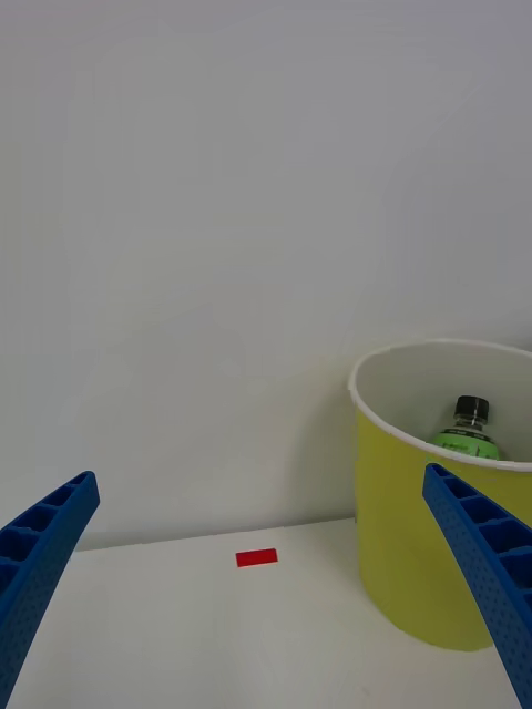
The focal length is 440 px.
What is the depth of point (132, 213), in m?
0.376
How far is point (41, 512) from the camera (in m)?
0.116
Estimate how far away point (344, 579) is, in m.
0.460
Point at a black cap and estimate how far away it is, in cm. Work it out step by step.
Location: (476, 407)
Endpoints: (457, 404), (488, 411)
Apparent size = √((488 - 457)² + (411 - 404)²) = 32 px
Real size ≈ 3.0 cm
Distance from the camera = focal length · real size / apparent size = 440 · 3.0 / 32 = 41.2 cm
